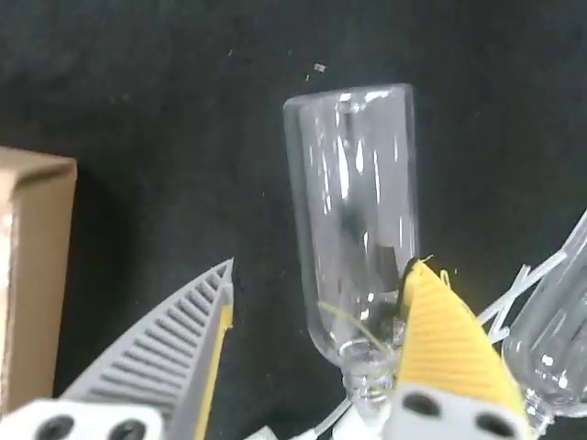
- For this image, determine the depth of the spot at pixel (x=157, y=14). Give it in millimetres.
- roughly 148 mm
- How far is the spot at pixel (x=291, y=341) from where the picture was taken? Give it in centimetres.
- roughly 17.1 cm
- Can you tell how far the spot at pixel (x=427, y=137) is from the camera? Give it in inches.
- roughly 6.6 in
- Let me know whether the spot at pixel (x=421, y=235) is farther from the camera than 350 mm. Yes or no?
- no
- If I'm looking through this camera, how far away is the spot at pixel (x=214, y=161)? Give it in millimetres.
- roughly 157 mm
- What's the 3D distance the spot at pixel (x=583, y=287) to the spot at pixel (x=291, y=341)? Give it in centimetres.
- roughly 11.9 cm
